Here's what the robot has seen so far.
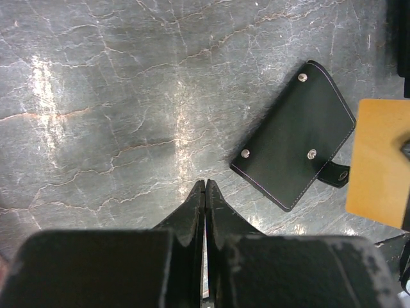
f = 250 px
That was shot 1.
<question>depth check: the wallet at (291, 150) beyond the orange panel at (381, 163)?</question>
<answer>Yes.</answer>
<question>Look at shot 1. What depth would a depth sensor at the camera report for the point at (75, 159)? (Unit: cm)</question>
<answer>15.8</answer>
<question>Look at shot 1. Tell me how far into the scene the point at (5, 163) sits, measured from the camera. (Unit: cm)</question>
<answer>14.5</answer>
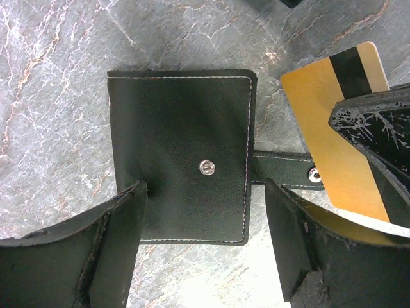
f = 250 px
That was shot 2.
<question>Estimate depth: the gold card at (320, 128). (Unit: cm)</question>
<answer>12.7</answer>
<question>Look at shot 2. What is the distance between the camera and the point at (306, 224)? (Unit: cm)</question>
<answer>8.9</answer>
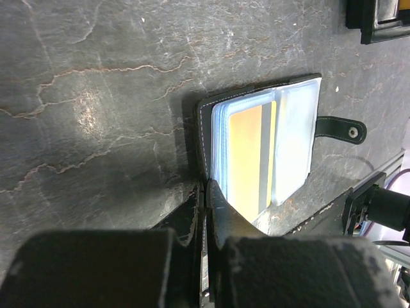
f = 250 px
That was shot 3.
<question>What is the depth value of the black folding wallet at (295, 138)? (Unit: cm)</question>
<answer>20.6</answer>
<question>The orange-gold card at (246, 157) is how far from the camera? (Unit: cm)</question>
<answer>16.6</answer>
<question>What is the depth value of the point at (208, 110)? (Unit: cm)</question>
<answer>14.0</answer>
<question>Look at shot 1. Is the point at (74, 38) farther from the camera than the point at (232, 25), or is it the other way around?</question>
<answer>point at (232, 25)</answer>
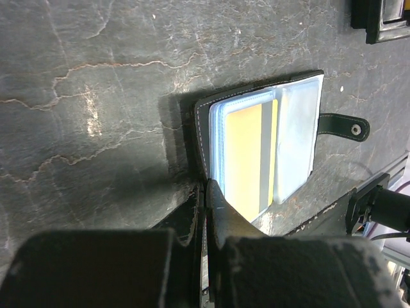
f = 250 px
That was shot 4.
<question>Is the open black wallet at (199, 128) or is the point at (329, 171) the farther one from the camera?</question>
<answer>point at (329, 171)</answer>
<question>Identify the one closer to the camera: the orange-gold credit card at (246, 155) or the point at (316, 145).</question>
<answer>orange-gold credit card at (246, 155)</answer>
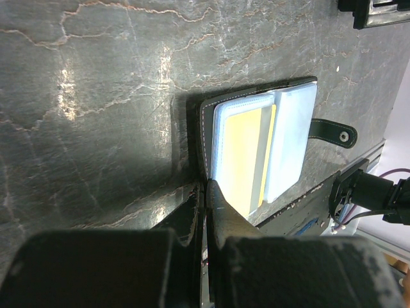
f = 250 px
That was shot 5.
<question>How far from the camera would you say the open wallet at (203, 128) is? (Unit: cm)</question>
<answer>13.5</answer>
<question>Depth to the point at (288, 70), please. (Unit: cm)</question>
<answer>19.6</answer>
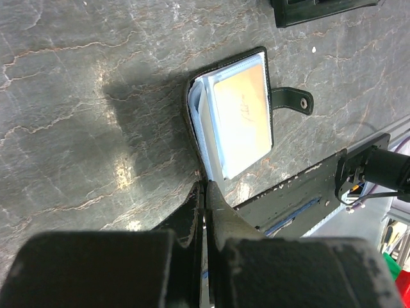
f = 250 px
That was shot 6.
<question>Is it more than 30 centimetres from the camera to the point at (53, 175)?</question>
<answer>No.</answer>
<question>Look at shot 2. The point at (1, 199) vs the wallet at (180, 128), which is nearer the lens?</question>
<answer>wallet at (180, 128)</answer>
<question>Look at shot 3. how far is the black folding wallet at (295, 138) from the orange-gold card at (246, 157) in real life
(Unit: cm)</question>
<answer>6.3</answer>
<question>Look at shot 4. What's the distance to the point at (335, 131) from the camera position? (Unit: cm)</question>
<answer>23.7</answer>
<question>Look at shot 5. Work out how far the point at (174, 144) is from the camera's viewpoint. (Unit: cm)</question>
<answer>13.4</answer>
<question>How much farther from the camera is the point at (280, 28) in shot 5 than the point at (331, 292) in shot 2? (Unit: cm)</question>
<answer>10.1</answer>
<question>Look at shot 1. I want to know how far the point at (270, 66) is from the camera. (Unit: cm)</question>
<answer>18.9</answer>
